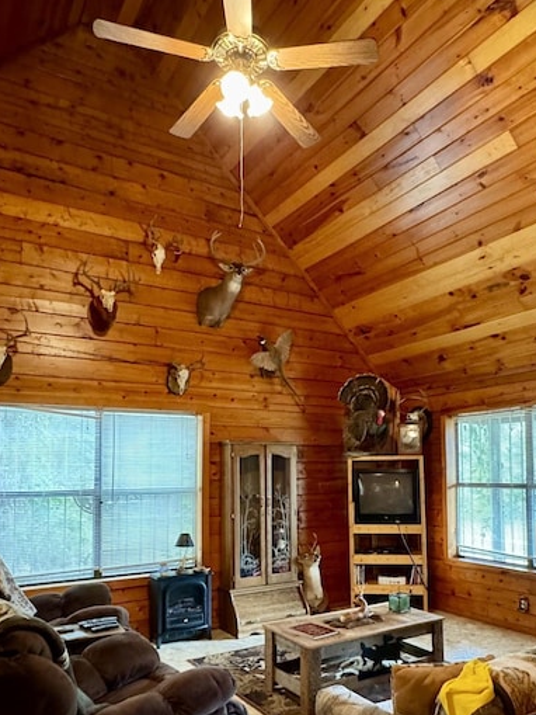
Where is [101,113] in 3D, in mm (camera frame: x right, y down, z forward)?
(-1365, -2001, 5384)

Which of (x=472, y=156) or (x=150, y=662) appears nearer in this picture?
(x=150, y=662)

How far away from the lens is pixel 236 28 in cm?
281

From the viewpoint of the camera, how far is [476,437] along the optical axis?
549 cm

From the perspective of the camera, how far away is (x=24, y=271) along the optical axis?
16.0 feet

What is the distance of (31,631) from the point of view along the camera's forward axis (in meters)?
1.78

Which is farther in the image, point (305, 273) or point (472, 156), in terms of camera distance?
point (305, 273)

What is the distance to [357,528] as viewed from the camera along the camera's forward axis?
5.43 m

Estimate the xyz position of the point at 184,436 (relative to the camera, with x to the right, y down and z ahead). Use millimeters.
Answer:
(-753, 748, 5327)

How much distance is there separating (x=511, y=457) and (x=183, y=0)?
175 inches

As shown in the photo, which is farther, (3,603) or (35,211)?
(35,211)

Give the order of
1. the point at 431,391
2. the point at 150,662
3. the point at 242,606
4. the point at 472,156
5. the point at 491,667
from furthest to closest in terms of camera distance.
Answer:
the point at 431,391 → the point at 242,606 → the point at 472,156 → the point at 150,662 → the point at 491,667

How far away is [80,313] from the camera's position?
5034mm

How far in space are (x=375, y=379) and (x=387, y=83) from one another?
109 inches

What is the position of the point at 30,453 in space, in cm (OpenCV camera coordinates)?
(-186, 79, 470)

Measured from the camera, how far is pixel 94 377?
498cm

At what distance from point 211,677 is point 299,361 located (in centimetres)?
399

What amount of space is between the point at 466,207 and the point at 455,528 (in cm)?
315

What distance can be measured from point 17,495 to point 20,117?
2.96 metres

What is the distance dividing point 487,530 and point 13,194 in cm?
502

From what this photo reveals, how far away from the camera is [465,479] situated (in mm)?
5550

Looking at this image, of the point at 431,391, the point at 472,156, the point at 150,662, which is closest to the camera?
the point at 150,662

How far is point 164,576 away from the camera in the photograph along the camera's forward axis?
4.73 meters
